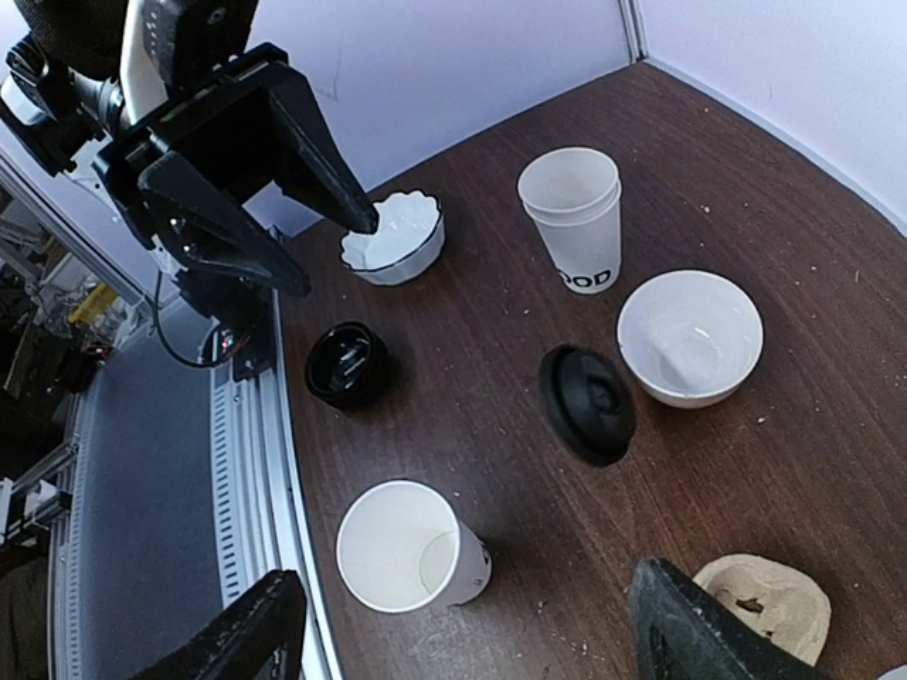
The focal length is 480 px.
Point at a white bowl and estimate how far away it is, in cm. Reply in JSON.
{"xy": [420, 230], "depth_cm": 59.4}
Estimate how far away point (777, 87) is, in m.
0.477
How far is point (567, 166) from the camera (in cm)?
42.2
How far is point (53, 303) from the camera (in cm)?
82.0
